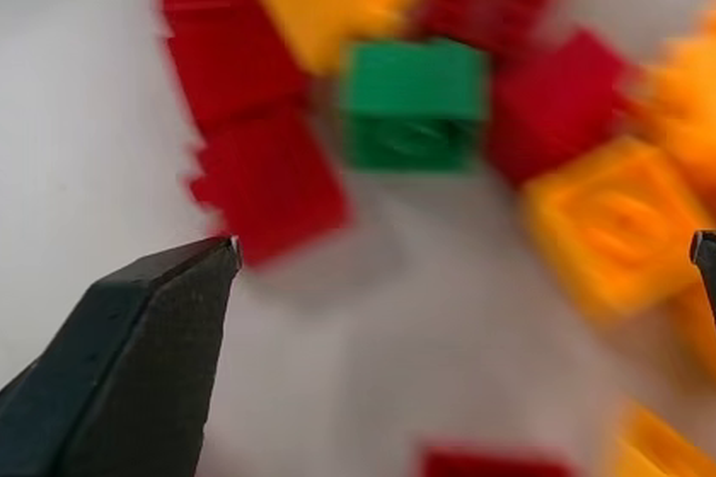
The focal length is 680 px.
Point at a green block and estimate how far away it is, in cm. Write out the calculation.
Pixel: (411, 97)
Edge pixels: (338, 106), (488, 106)
Apparent size = 488 - 338 = 150 px
Physical size ≈ 3.2 cm
Depth = focal length · physical size / apparent size = 680 · 3.2 / 150 = 14.5 cm
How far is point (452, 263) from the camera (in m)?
0.159
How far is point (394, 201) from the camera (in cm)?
16.3
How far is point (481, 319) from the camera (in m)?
0.153
